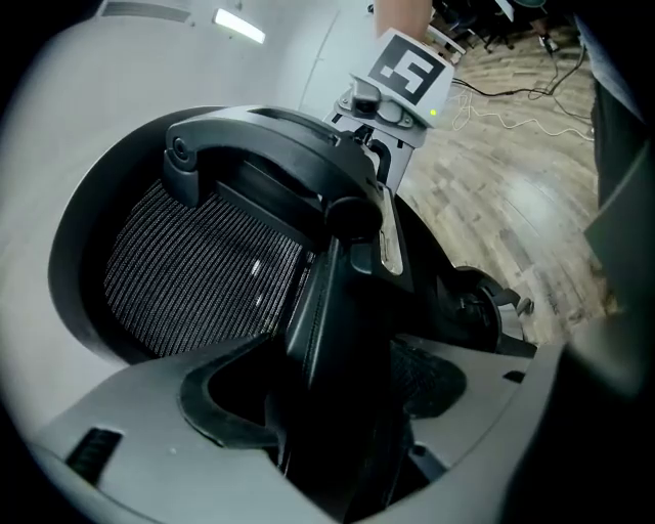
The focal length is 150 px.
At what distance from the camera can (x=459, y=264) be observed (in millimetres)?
1098

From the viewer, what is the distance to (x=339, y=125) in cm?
13.8

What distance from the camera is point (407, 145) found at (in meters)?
0.139

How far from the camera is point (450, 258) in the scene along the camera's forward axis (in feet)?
3.931

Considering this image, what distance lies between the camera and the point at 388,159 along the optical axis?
0.153 m

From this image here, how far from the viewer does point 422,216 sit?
175.6 cm
